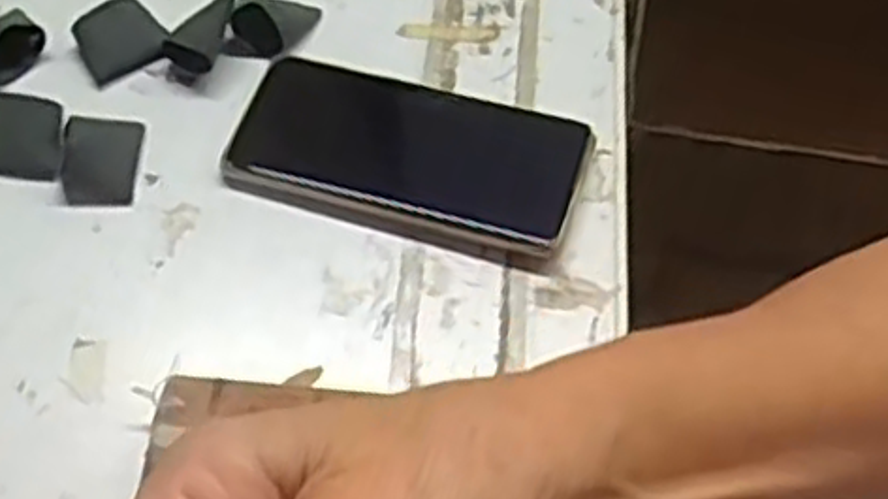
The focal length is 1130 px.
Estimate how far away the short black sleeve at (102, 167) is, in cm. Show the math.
Edge pixels: (102, 118), (102, 207)
Physical span across the line of sight ~ 4.2 cm
Span in the image = 207 - 118 = 89 px
Depth = focal length * physical span / span in the image = 1130 * 4.2 / 89 = 53.3 cm
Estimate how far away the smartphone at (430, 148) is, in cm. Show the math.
Edge pixels: (241, 119), (576, 197)
Physical span across the line of sight ~ 15.8 cm
Span in the image = sqrt((576 - 241)**2 + (197 - 119)**2) = 344 px
Depth = focal length * physical span / span in the image = 1130 * 15.8 / 344 = 51.9 cm
